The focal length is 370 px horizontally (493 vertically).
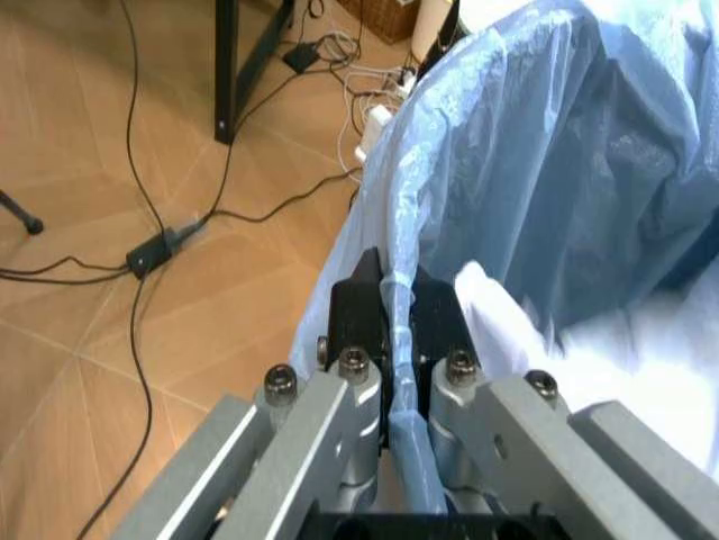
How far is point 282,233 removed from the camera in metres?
1.101

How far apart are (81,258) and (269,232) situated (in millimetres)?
467

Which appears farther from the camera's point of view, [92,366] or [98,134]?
[98,134]

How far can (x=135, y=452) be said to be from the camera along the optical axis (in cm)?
73.2

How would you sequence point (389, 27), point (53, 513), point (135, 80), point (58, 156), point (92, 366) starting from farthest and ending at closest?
point (389, 27) → point (135, 80) → point (58, 156) → point (92, 366) → point (53, 513)

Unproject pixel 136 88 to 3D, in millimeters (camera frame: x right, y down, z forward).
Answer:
(-712, -445, 1157)

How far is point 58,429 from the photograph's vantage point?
71.1 centimetres

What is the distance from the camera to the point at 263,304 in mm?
972

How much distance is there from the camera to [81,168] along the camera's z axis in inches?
39.49

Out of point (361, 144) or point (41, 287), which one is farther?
point (361, 144)

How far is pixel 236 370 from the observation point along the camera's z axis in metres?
0.870

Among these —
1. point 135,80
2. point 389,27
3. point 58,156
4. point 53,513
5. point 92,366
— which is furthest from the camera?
point 389,27

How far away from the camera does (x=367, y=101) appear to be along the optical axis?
5.139 feet

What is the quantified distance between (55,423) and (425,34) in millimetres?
1800

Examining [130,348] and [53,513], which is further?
[130,348]

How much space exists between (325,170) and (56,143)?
787 millimetres

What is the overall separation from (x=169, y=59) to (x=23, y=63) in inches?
16.31

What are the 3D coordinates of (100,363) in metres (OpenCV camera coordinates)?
(-0.564, 0.149, 0.789)

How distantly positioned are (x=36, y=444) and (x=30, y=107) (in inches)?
30.77

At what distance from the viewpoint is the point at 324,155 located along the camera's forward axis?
1322mm

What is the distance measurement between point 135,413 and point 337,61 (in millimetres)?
1350

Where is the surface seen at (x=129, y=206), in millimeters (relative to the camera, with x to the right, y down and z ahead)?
(-627, -137, 991)

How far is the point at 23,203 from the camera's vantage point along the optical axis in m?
0.906
